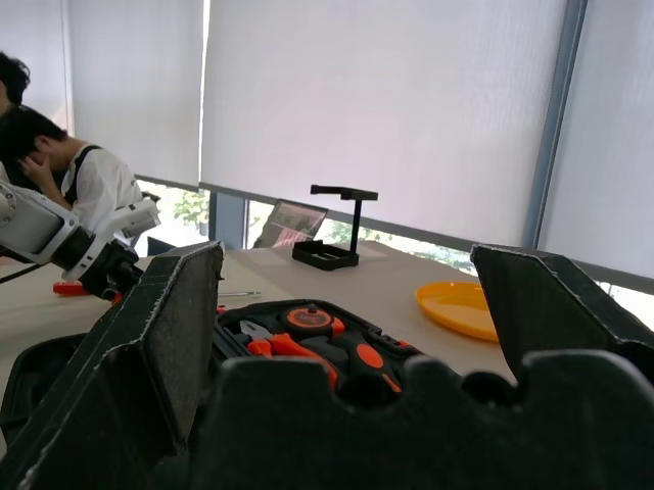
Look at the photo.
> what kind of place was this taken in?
indoors, at a table by big windows with blinds
> How much distance separates the camera from pixel (444, 137)?
About 96.5 cm
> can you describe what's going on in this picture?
a dark gripper is in front of a table with an open black case of orange and black tools, a yellow-orange plate and a black stand, while a person with their head down sits near a white robot arm on the left.
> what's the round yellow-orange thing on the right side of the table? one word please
plate
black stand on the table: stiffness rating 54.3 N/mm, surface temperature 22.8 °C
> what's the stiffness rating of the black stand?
54.3 N/mm
